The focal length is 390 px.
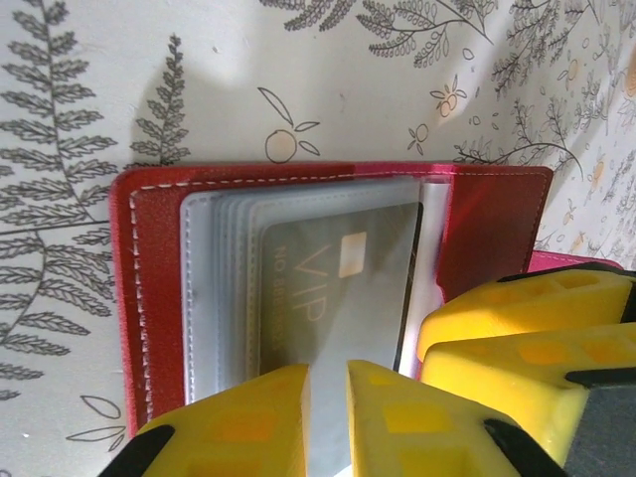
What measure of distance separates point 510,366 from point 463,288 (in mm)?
61

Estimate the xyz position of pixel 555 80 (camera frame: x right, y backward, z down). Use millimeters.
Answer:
(102, -168, -69)

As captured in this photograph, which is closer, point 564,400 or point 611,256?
point 564,400

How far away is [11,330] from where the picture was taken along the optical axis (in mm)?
67

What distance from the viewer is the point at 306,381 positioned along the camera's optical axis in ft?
0.28

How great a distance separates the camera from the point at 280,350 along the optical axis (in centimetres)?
8.9

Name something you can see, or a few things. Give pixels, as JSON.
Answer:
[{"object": "clear sleeve", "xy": [214, 288]}]

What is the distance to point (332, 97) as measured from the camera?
9.5 centimetres

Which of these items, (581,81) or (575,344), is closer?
(575,344)

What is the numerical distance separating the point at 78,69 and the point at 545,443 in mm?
113

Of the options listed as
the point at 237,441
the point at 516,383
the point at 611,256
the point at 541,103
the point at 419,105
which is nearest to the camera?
the point at 237,441

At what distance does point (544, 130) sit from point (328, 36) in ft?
0.43

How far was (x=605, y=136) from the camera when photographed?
0.753ft

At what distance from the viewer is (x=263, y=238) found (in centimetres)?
7.7

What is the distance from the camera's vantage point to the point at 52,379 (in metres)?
0.07

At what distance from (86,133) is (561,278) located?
14.1 centimetres

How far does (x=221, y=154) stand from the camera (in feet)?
0.27

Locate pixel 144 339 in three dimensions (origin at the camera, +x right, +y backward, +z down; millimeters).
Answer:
(-35, -77, 20)
